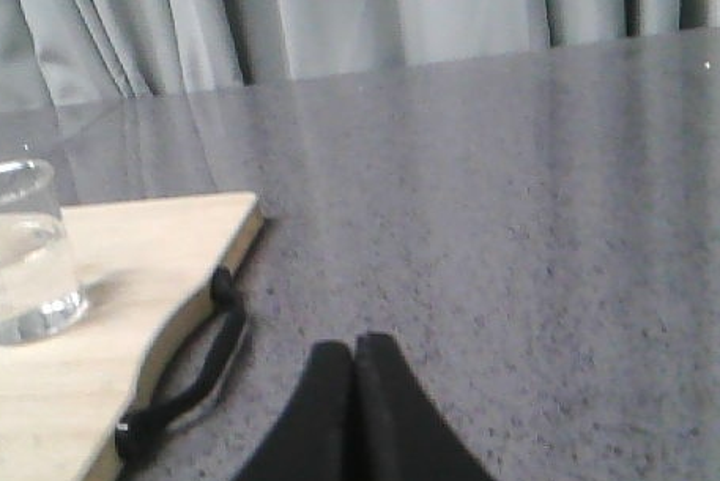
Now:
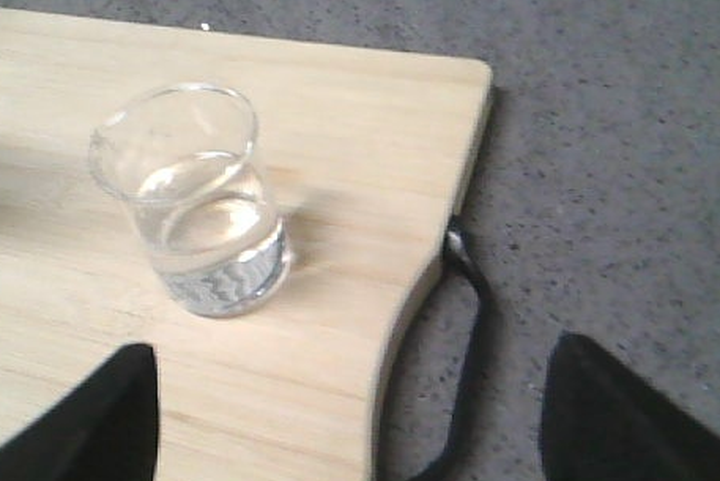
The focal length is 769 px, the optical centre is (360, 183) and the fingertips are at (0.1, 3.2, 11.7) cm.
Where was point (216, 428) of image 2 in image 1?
[10, 397]
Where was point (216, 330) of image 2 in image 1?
[17, 350]
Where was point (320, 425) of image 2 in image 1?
[96, 379]
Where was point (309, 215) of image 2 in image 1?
[107, 283]
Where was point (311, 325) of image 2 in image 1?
[95, 333]
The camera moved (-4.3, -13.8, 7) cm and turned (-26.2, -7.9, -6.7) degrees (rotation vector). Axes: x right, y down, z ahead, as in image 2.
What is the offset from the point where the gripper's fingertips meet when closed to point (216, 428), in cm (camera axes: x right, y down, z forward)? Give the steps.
In image 1: (10, 397)
Lens distortion: small
With the camera's turn undone = (10, 397) rotated by (26.2, 7.9, 6.7) degrees = (134, 3)
Parallax in y = 3 - 428 = -425 px
Pixels from centre = 3 - 183 = -180 px
Depth = (focal length × move down - pixels from centre × move ahead) / parallax = (769 × (-13.8) - (-180) × 7) / (-425) = (-10612.2 - (-1260)) / (-425) = -9352.2 / (-425) = 22.0 cm
Right of the camera = (x - centre x) × depth / focal length = (216 - 360) × 22.0 / 769 = -4.1 cm
Down from the camera = (y - centre y) × depth / focal length = (428 - 183) × 22.0 / 769 = 7.0 cm
From the fingertips = (right, down, depth) - fingertips = (-4.1, 7.0, 22.0) - (0.1, 3.2, 11.7) = (-4.2, 3.8, 10.3) cm
Is that point where the fingertips would close? no
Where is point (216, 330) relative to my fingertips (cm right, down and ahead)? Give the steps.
In image 1: (17, 350)
Lens distortion: small
With the camera's turn undone = (17, 350) rotated by (26.2, 7.9, 6.7) degrees = (138, -42)
Parallax in y = -42 - 330 = -372 px
Pixels from centre = -42 - 183 = -225 px
Depth = (focal length × move down - pixels from centre × move ahead) / parallax = (769 × (-13.8) - (-225) × 7) / (-372) = (-10612.2 - (-1575)) / (-372) = -9037.2 / (-372) = 24.3 cm
Right of the camera = (x - centre x) × depth / focal length = (216 - 360) × 24.3 / 769 = -4.6 cm
Down from the camera = (y - centre y) × depth / focal length = (330 - 183) × 24.3 / 769 = 4.6 cm
From the fingertips = (right, down, depth) - fingertips = (-4.6, 4.6, 24.3) - (0.1, 3.2, 11.7) = (-4.7, 1.4, 12.6) cm
Is that point where the fingertips would close? no
